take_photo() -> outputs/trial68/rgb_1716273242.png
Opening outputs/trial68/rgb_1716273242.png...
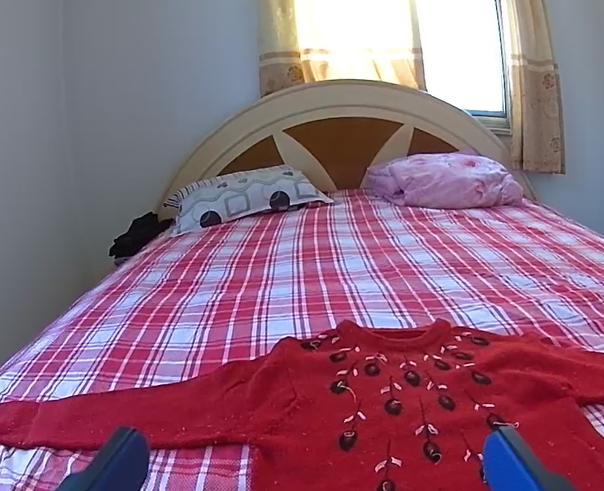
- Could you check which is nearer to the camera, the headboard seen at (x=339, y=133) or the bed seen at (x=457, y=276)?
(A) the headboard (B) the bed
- (B) the bed
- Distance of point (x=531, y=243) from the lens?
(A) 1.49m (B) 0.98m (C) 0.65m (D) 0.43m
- (B) 0.98m
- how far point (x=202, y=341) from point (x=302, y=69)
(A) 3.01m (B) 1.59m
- (B) 1.59m
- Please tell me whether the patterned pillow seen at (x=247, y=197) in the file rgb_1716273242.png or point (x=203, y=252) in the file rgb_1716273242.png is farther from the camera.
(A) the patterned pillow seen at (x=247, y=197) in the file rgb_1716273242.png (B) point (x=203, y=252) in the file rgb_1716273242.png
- (A) the patterned pillow seen at (x=247, y=197) in the file rgb_1716273242.png
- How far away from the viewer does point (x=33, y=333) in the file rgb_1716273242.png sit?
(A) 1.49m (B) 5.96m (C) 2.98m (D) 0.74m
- (A) 1.49m
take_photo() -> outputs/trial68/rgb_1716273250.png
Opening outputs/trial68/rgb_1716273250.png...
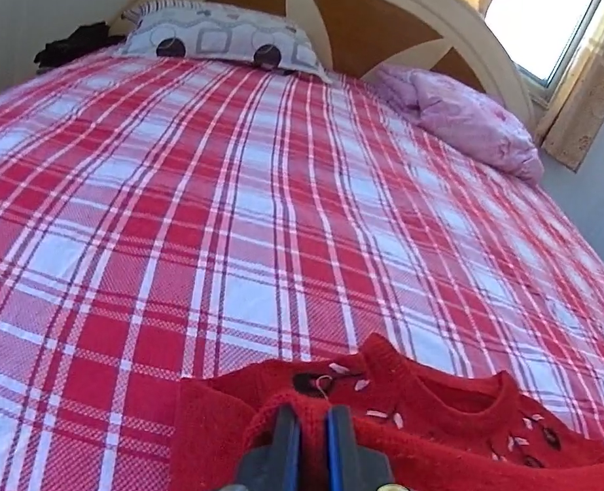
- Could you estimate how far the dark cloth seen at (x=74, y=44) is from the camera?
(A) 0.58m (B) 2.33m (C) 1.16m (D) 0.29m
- (C) 1.16m
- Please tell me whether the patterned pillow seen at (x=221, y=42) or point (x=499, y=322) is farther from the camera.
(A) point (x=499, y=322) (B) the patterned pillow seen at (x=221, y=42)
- (B) the patterned pillow seen at (x=221, y=42)
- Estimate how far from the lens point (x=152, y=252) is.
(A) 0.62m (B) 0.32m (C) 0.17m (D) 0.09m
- (B) 0.32m
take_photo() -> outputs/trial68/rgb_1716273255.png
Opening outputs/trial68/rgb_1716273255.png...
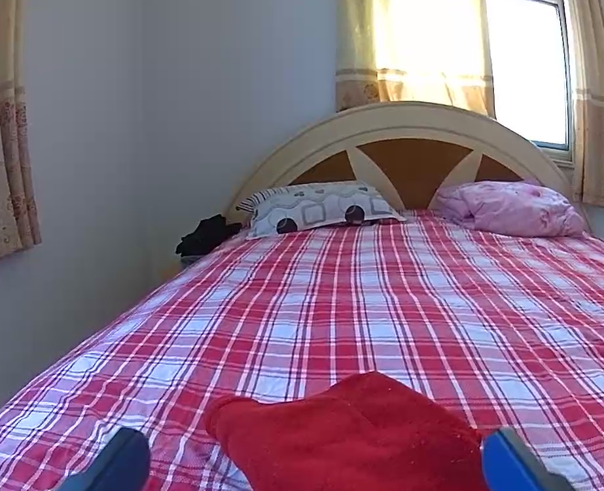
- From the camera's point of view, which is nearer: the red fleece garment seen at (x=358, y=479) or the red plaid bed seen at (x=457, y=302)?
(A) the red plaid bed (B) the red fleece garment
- (B) the red fleece garment
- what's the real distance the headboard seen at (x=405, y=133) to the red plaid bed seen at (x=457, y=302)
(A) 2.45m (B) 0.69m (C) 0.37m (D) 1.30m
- (D) 1.30m
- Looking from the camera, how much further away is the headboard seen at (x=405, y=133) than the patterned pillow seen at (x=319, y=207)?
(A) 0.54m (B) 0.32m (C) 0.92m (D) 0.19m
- (B) 0.32m
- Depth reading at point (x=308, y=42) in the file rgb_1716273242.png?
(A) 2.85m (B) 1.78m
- (B) 1.78m
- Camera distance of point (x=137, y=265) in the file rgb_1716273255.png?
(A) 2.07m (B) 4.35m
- (A) 2.07m
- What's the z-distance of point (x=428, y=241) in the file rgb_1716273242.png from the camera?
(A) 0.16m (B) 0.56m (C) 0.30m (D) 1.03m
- (D) 1.03m
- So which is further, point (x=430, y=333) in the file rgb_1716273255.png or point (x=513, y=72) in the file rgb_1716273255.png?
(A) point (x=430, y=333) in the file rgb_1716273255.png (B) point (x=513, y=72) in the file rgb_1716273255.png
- (B) point (x=513, y=72) in the file rgb_1716273255.png
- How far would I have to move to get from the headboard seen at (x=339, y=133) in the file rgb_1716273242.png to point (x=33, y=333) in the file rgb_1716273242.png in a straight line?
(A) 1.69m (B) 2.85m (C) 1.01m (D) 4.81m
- (A) 1.69m
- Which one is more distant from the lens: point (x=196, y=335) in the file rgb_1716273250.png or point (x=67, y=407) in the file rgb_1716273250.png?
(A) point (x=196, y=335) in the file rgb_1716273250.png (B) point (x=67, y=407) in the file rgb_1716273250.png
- (A) point (x=196, y=335) in the file rgb_1716273250.png
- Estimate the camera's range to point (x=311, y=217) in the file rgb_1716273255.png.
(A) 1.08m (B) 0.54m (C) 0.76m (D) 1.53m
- (D) 1.53m
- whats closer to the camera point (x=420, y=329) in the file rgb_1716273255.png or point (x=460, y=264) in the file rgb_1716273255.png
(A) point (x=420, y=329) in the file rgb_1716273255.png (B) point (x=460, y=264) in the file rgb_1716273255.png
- (A) point (x=420, y=329) in the file rgb_1716273255.png
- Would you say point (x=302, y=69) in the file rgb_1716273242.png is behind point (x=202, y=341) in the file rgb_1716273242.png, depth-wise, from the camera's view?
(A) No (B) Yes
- (B) Yes
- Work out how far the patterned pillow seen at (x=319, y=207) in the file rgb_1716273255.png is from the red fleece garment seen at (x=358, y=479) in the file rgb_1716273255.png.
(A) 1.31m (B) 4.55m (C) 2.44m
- (A) 1.31m
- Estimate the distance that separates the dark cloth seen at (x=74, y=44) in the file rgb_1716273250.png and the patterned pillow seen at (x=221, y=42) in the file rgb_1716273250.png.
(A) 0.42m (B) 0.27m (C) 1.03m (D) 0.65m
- (D) 0.65m
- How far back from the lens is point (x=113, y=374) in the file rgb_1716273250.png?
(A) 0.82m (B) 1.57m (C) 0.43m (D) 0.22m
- (D) 0.22m
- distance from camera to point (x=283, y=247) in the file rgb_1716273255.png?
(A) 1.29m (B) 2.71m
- (A) 1.29m
